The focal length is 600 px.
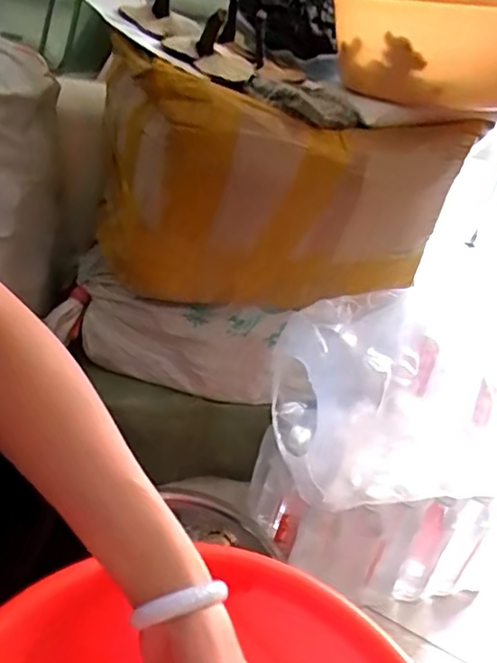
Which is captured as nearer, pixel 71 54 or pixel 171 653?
pixel 171 653

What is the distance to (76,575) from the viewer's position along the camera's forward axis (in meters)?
0.459

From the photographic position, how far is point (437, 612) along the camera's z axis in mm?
892

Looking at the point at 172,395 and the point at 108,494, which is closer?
the point at 108,494

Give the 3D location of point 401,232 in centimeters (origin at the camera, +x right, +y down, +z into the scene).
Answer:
(20.5, -13.2, 81.7)

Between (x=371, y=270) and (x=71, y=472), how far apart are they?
586 mm

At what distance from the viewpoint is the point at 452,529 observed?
2.756ft

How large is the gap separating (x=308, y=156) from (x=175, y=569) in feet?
1.709

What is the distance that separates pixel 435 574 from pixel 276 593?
1.604 ft

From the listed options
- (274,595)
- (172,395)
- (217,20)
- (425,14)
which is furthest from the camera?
(172,395)

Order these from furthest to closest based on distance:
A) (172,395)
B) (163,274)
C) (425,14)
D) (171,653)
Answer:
(172,395), (163,274), (425,14), (171,653)

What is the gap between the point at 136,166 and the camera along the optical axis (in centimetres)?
75.3

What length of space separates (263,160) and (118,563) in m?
0.488

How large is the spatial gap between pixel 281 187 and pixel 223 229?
94mm

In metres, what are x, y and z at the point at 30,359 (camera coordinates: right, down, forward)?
(-0.131, 0.017, 0.355)

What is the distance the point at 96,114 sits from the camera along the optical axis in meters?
1.040

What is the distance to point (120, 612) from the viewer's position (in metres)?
0.545

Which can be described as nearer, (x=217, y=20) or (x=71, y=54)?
(x=217, y=20)

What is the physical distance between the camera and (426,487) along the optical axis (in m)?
0.781

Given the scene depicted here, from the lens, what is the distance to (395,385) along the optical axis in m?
0.703

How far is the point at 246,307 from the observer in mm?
846

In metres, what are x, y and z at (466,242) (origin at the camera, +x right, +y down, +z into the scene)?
(0.805, -0.327, 2.254)

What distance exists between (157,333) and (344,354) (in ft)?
0.886
